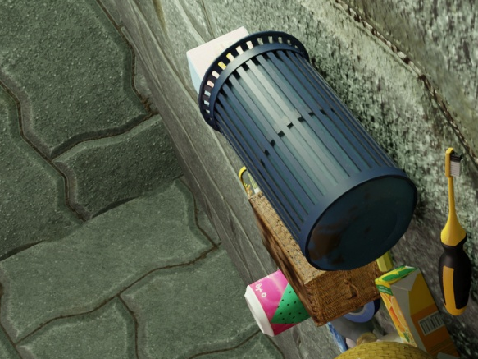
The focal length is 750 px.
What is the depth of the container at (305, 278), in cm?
102.5
